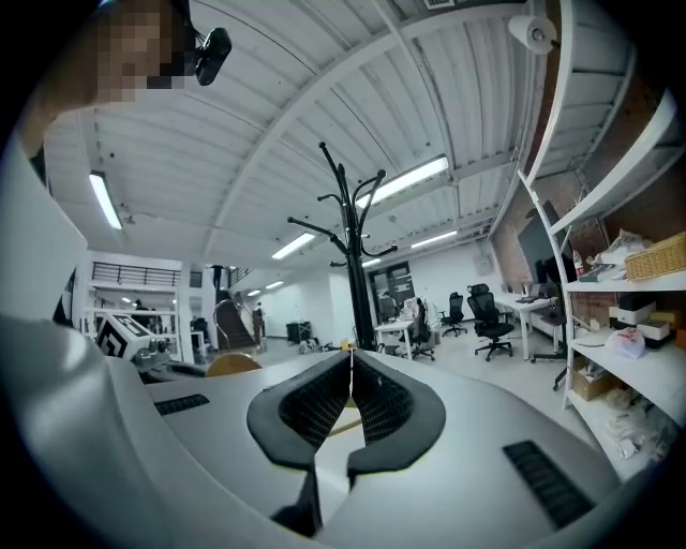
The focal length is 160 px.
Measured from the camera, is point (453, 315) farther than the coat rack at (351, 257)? Yes.
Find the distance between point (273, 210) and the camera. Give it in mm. About 2455 mm.
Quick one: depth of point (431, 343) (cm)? About 311 cm.
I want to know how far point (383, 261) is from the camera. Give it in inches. About 197 in.
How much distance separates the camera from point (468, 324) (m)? About 4.28 m.
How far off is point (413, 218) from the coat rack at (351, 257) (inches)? About 137 in.
